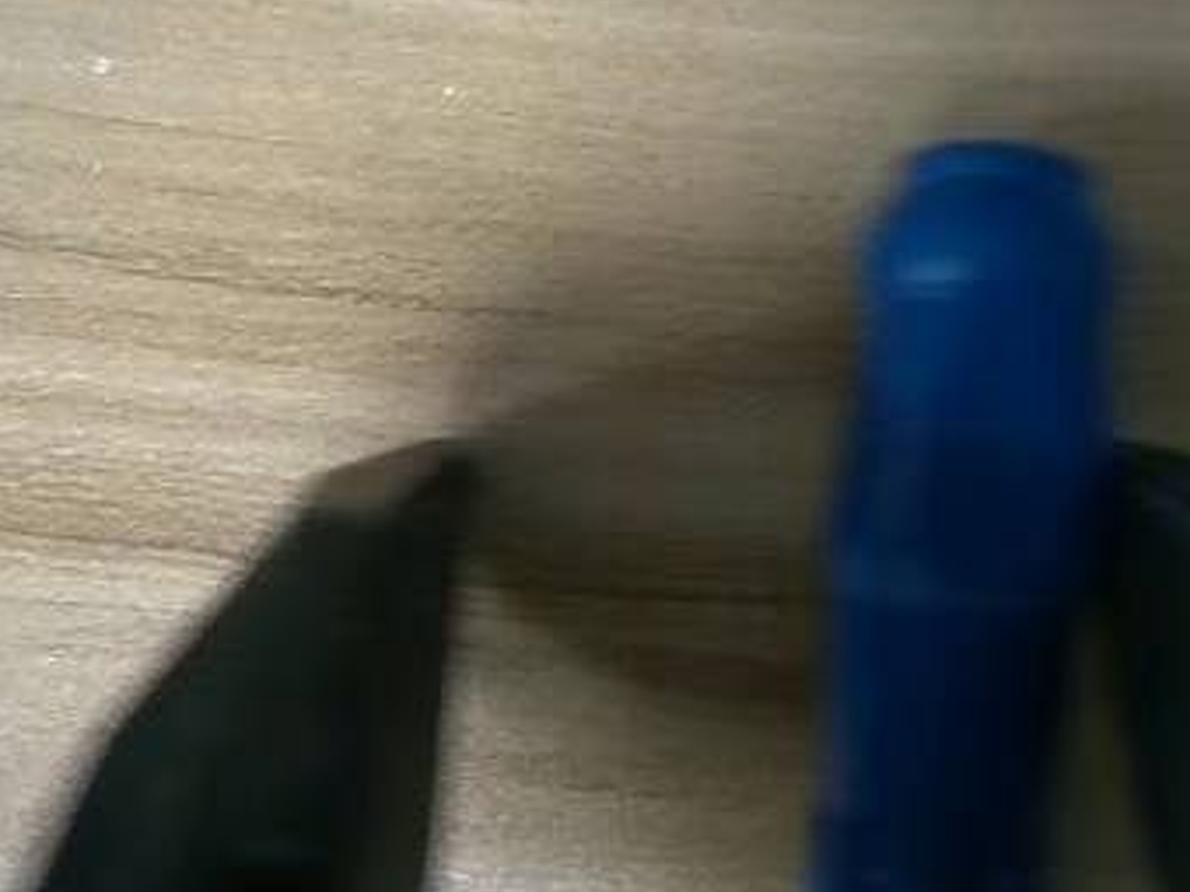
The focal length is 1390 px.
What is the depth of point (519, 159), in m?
0.111
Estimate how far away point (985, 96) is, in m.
0.108
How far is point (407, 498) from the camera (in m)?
0.093
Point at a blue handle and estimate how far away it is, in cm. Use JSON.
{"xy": [960, 613], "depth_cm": 8.8}
